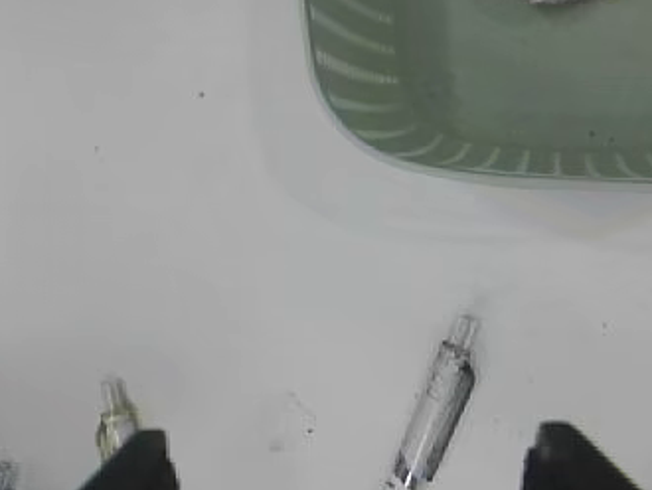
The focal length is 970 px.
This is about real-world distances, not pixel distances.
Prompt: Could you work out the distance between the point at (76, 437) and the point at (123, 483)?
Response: 28.7 cm.

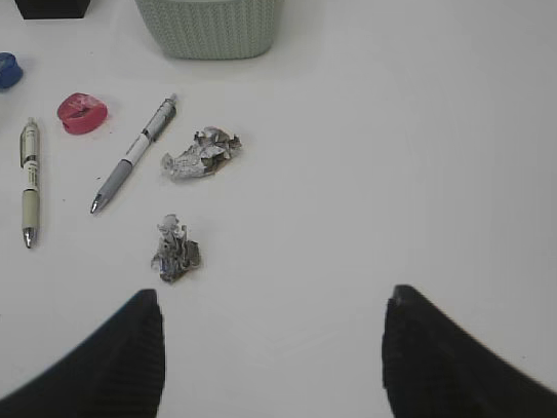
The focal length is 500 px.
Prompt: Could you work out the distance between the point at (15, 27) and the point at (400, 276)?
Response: 51.1 cm.

